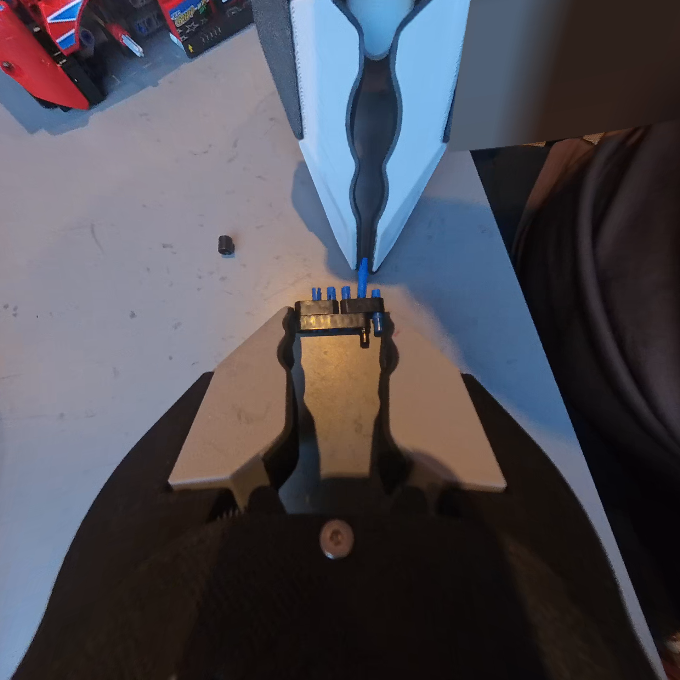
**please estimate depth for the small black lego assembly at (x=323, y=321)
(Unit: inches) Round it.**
6in or so.

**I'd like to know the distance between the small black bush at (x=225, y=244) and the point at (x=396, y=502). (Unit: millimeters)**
Somewhere around 148mm.

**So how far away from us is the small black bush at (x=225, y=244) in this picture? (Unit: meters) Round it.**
0.15m, roughly.

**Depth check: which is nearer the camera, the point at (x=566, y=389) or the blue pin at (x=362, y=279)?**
That's the blue pin at (x=362, y=279).

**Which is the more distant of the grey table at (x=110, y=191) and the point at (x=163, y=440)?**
The grey table at (x=110, y=191), by depth.

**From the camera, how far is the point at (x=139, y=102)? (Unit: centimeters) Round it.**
18cm.

